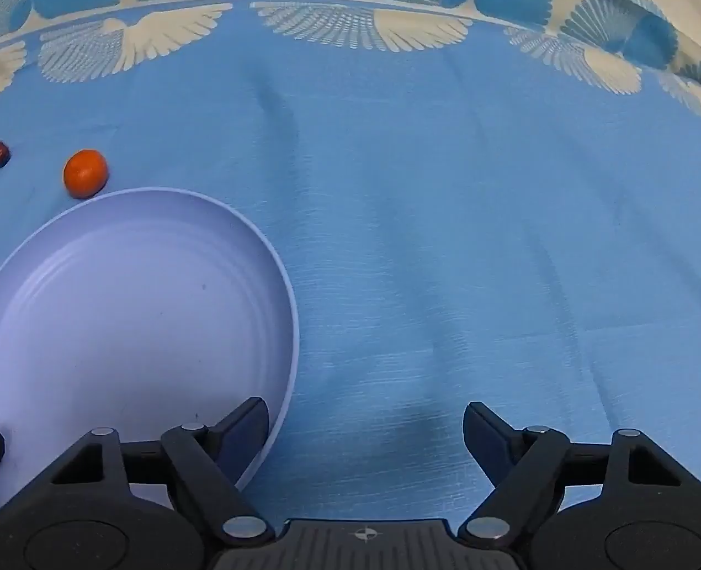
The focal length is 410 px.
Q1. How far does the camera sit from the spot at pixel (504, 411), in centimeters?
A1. About 18.6 cm.

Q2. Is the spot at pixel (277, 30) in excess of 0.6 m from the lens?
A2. no

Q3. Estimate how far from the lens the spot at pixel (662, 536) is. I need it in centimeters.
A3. Depth: 4.1 cm.

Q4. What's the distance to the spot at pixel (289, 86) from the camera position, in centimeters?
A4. 32.8 cm.

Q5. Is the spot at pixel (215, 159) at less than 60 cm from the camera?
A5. yes

